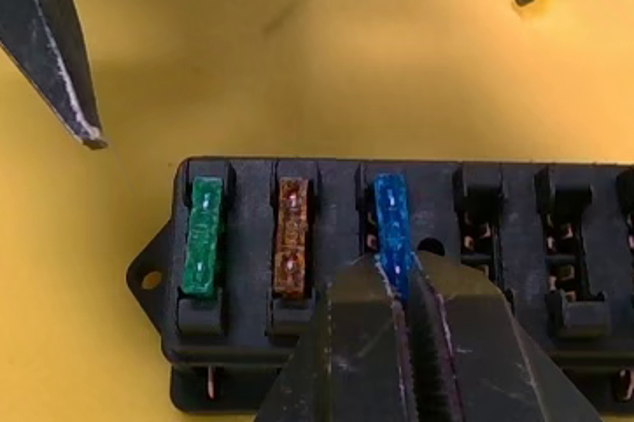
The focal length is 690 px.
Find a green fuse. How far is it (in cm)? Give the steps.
Pixel: (205, 219)
Endpoints: (198, 296), (209, 179)
Size in the image = sqrt((209 - 198)**2 + (296 - 179)**2) = 118 px
Actual size ~ 2.1 cm
Depth = focal length * actual size / size in the image = 690 * 2.1 / 118 = 12.3 cm
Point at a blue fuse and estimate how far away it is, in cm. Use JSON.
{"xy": [396, 254], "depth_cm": 10.6}
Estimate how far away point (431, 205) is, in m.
0.121
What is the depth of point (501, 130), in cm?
16.1
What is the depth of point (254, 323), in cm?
11.4
